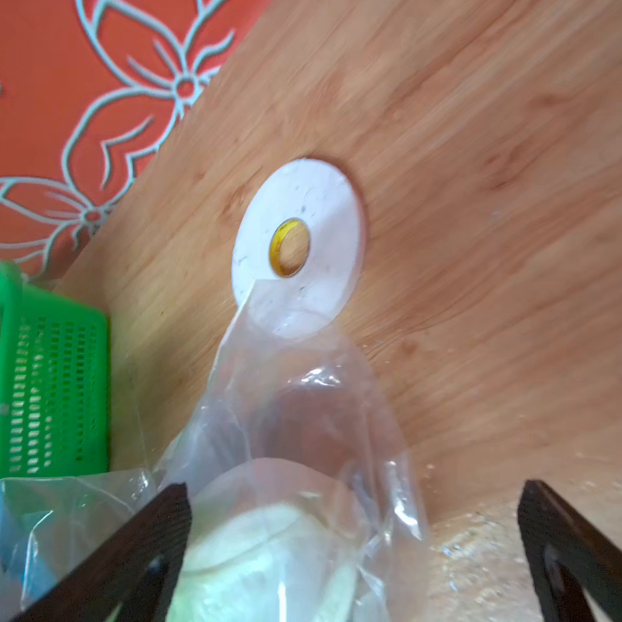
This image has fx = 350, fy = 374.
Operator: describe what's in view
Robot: A white tape roll lies on a wood-look surface near a clear bag with something pale inside, with part of a green basket and a red-orange floral pattern at the left, and dark gripper tips at the bottom.
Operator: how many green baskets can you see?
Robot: just one
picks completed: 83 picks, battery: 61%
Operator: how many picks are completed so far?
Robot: 83 picks
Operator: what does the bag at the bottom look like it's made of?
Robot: clear plastic
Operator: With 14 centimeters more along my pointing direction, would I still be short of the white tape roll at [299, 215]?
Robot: Yes
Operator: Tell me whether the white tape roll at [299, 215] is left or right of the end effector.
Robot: Left
